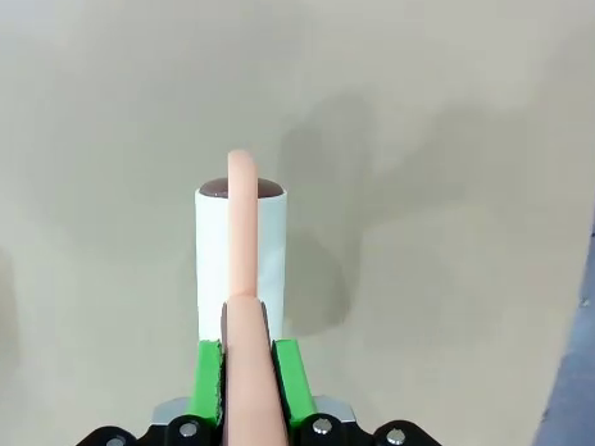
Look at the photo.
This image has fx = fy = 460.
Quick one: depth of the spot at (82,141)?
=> In camera coordinates, the spot at (82,141) has a depth of 0.324 meters.
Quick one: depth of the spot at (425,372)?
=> In camera coordinates, the spot at (425,372) has a depth of 0.275 meters.
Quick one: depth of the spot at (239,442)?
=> In camera coordinates, the spot at (239,442) has a depth of 0.101 meters.
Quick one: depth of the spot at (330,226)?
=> In camera coordinates, the spot at (330,226) has a depth of 0.281 meters.
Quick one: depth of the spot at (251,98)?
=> In camera coordinates, the spot at (251,98) has a depth of 0.284 meters.
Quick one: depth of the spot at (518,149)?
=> In camera coordinates, the spot at (518,149) has a depth of 0.245 meters.
